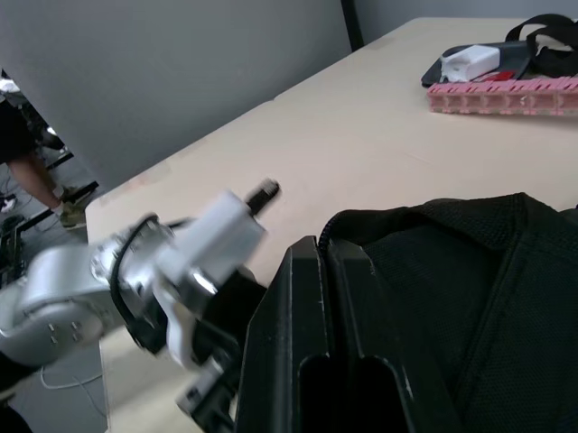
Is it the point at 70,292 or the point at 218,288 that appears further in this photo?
the point at 70,292

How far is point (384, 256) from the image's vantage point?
11.1 centimetres

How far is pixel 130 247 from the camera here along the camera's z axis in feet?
0.713

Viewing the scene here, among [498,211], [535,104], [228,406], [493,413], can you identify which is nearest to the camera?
[493,413]

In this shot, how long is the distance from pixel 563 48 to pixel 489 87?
6.10 inches

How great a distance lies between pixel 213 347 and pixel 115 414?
0.550ft

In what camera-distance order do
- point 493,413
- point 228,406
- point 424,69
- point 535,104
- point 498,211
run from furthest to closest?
point 424,69 → point 535,104 → point 228,406 → point 498,211 → point 493,413

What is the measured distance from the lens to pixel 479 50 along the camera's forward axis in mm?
477

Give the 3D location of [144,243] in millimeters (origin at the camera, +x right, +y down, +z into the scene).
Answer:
(-89, 19, 218)

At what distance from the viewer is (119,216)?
0.545m

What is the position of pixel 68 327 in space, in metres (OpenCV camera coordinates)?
(-0.142, 0.074, 0.226)

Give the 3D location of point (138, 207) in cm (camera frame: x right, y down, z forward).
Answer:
(-23.1, -0.8, 54.5)

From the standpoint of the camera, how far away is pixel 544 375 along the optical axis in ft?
0.256

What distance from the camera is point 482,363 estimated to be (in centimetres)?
8.1

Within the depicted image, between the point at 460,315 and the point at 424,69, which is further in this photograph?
the point at 424,69

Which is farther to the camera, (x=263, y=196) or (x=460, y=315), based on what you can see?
(x=263, y=196)

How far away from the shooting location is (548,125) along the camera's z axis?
1.202ft

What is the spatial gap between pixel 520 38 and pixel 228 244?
0.559 meters

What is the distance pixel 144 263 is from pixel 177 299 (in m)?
0.052

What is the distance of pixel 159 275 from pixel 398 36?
29.23 inches

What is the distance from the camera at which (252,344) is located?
2.48 inches

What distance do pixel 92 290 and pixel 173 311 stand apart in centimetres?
8.4

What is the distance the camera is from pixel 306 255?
0.086 m
